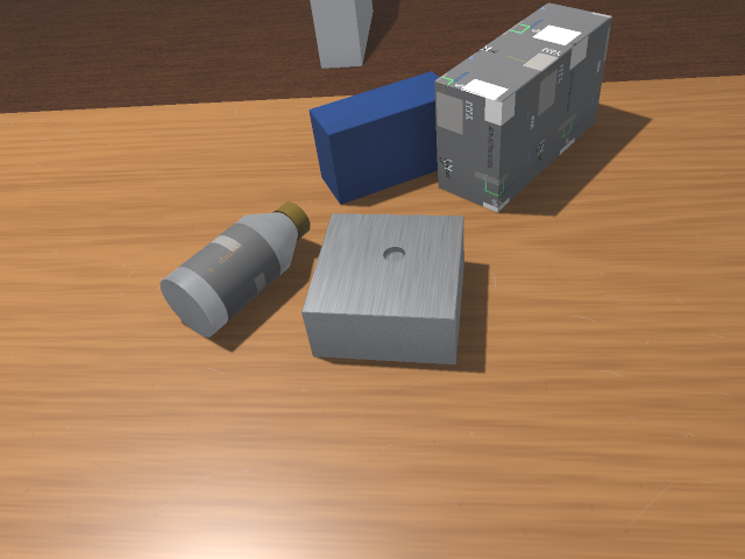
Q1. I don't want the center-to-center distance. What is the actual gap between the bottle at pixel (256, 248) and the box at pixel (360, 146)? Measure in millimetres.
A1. 55

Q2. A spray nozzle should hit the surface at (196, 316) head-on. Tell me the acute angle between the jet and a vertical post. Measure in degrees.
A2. 90

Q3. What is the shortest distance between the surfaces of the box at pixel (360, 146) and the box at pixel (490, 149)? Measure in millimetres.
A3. 7

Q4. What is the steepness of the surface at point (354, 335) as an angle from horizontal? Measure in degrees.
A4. 90

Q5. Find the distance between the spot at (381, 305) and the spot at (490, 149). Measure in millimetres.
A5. 172

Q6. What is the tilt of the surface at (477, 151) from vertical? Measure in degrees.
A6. 0

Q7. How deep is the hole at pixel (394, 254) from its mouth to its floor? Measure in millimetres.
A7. 5

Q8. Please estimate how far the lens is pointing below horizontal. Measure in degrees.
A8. 44

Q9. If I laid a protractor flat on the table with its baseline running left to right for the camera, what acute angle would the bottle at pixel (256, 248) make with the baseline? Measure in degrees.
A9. 53

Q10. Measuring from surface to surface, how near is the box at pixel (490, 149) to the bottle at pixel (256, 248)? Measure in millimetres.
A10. 127

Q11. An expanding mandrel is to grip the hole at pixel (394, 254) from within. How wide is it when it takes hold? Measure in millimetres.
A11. 16

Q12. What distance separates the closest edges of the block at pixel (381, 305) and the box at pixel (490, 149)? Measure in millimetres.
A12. 65

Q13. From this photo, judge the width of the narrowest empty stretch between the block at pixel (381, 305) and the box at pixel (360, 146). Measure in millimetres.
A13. 69

